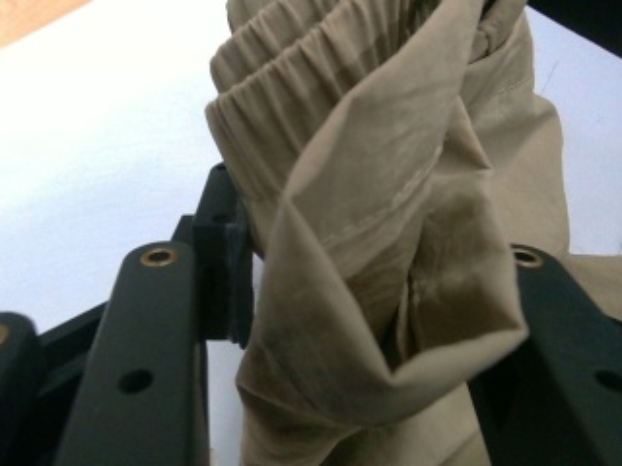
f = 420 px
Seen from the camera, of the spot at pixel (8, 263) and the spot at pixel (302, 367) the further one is the spot at pixel (8, 263).
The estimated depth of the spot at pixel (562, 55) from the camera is 39.7 cm.
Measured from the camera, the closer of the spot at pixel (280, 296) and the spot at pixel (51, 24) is the spot at pixel (280, 296).
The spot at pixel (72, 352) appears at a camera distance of 7.2 cm.
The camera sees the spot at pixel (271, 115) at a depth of 8.6 cm.
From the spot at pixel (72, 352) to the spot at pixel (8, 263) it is 15.6 cm.
